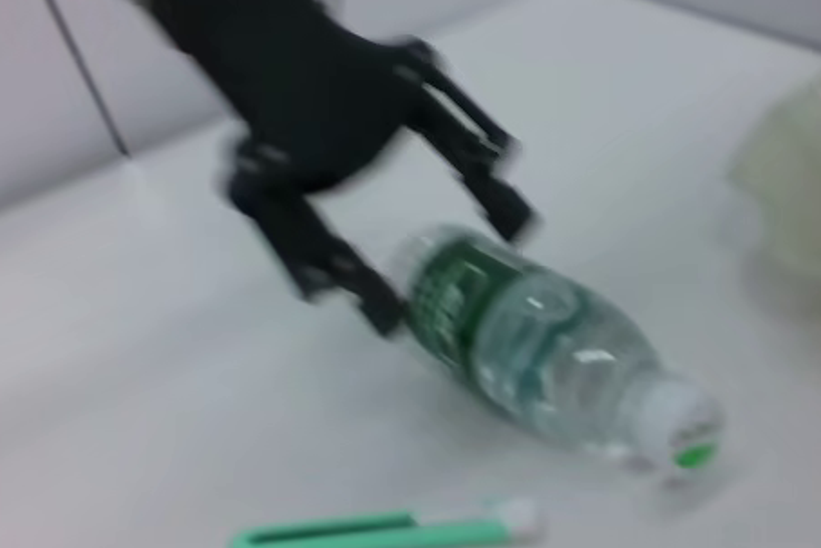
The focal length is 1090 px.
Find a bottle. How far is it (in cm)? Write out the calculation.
Pixel: (559, 348)
Endpoints: (510, 420), (594, 293)
Span in the image = √((594 − 510)² + (420 − 293)²) = 152 px
Physical span ≈ 6.4 cm
Distance from the camera = focal length × physical span / span in the image = 1090 × 6.4 / 152 = 45.9 cm
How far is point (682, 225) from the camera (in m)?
0.576
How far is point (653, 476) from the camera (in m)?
0.425
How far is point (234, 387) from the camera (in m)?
0.551
